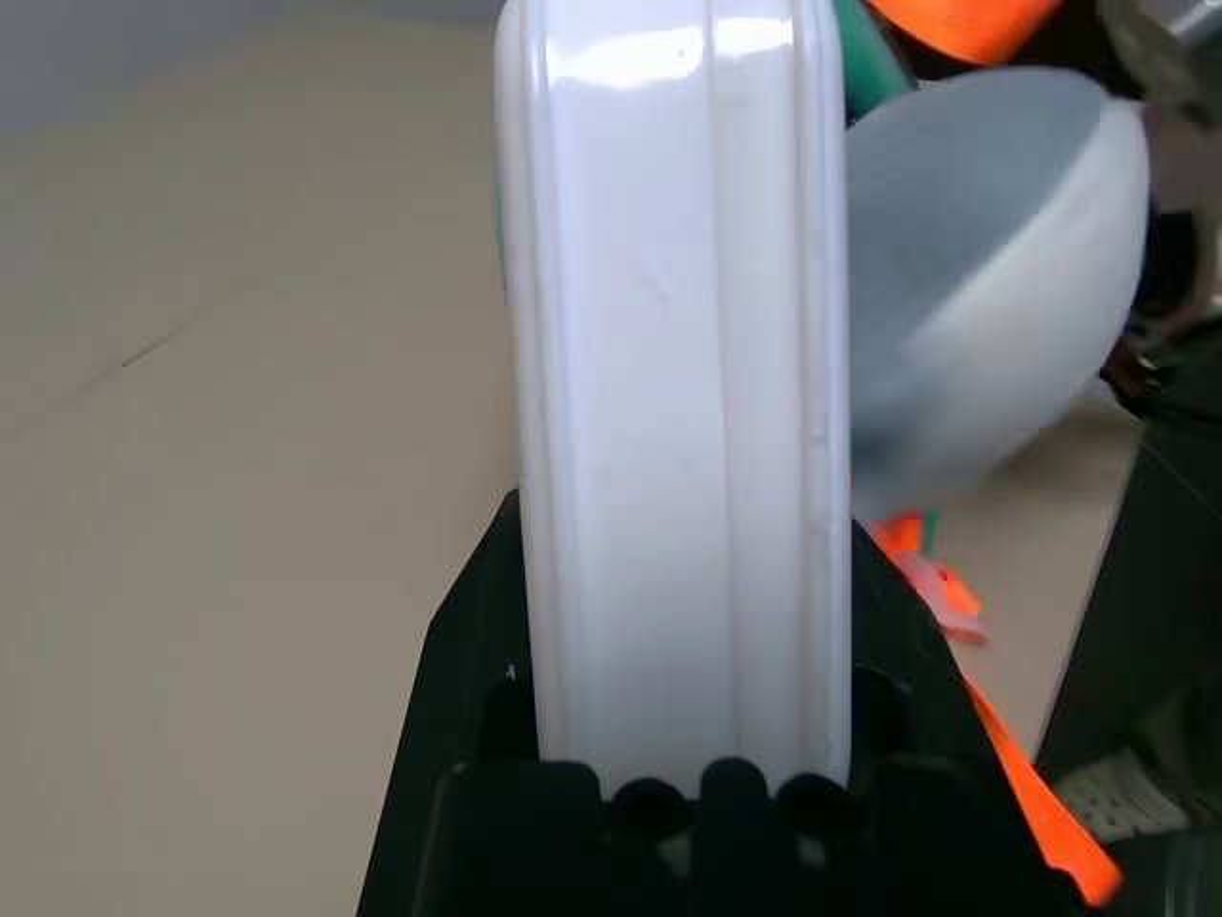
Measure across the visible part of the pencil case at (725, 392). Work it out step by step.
Actual size ≈ 2.8 cm
Opposite edges: (517, 399), (846, 388)
Size in the image = sqrt((846 - 517)^2 + (399 - 388)^2) = 329 px
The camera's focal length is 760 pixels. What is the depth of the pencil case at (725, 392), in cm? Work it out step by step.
Depth = focal length * actual size / size in the image = 760 * 2.8 / 329 = 6.5 cm
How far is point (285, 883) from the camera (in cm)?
25.7
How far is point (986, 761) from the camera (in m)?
0.066
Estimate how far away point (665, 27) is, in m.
0.061
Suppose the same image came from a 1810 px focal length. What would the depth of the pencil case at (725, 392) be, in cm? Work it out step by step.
Depth = focal length * actual size / size in the image = 1810 * 2.8 / 329 = 15.4 cm
